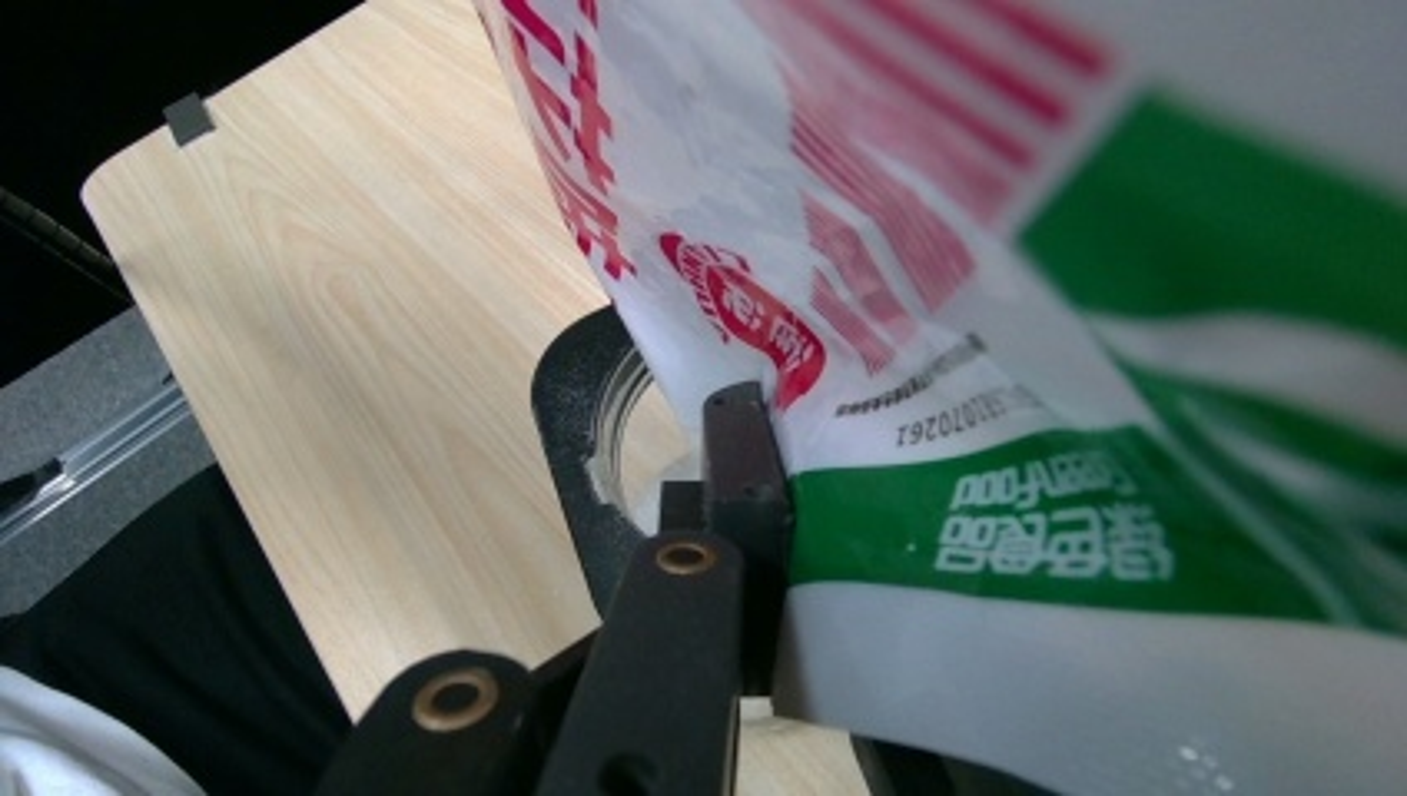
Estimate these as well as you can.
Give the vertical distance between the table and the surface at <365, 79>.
It's 0 centimetres up.
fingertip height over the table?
I'd estimate 10 centimetres.
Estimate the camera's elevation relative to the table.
The camera is at 20 centimetres.
